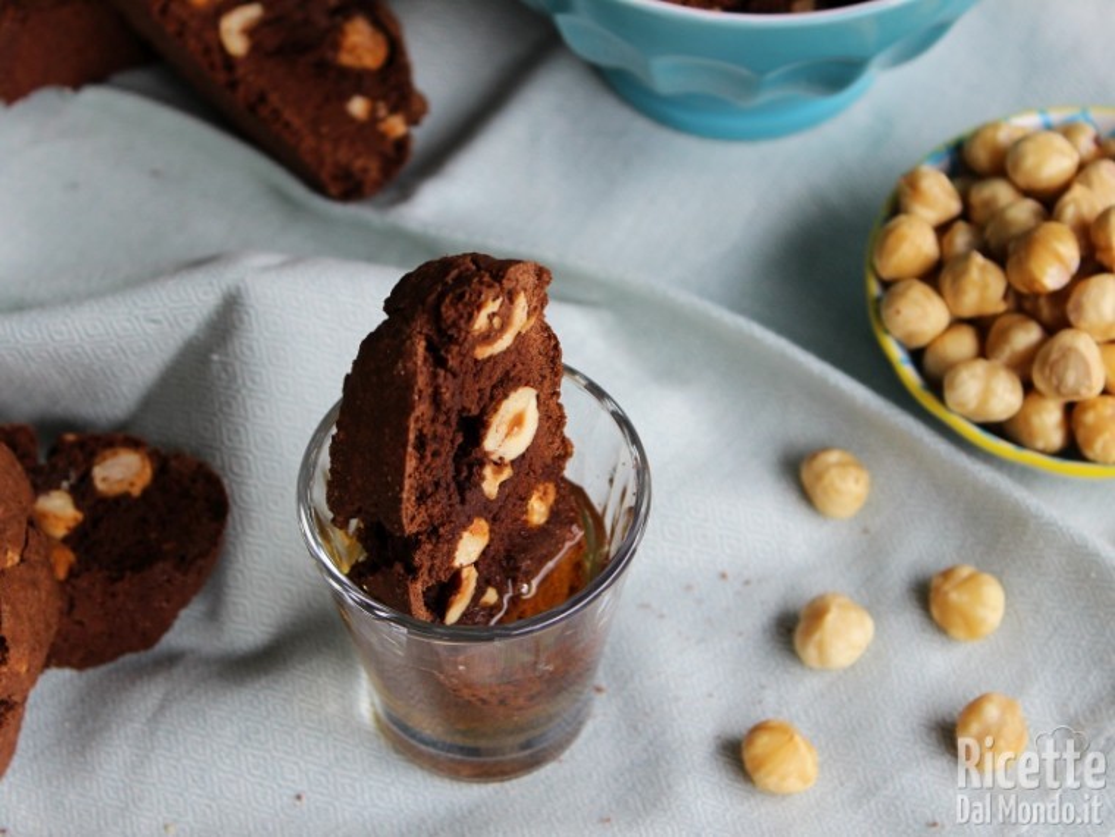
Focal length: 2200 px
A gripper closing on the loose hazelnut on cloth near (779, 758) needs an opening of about 1.5 centimetres.
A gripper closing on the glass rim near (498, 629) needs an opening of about 5.2 centimetres.
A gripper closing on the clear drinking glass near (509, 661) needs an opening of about 6.0 centimetres.
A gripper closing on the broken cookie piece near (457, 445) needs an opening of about 3.5 centimetres.
